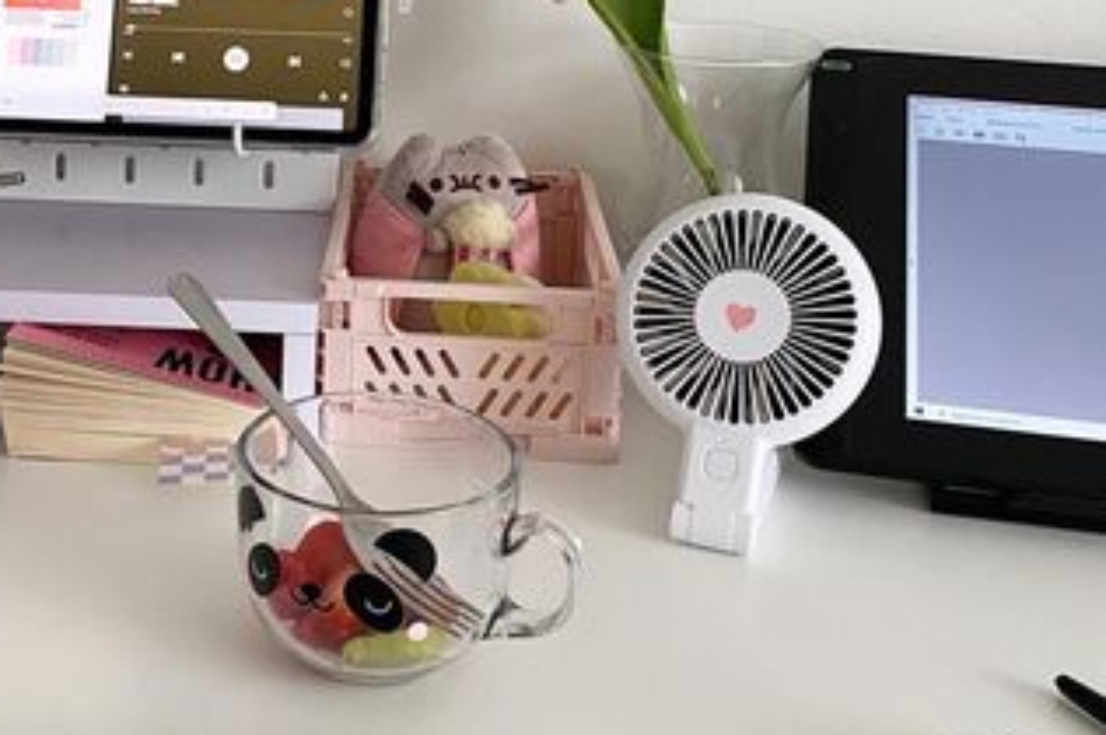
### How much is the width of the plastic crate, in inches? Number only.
5.0

